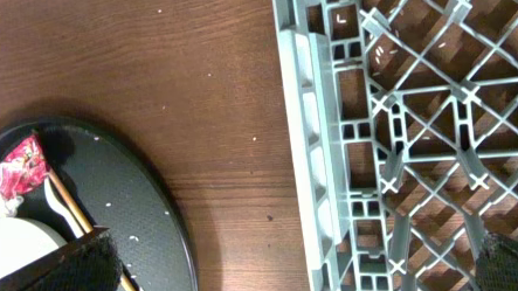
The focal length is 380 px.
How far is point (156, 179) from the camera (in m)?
0.408
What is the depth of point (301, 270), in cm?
36.8
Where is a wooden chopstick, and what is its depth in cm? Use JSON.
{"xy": [68, 199], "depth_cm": 44.4}
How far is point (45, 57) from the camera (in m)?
0.444
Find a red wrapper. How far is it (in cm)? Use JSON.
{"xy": [18, 174], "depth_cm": 45.4}
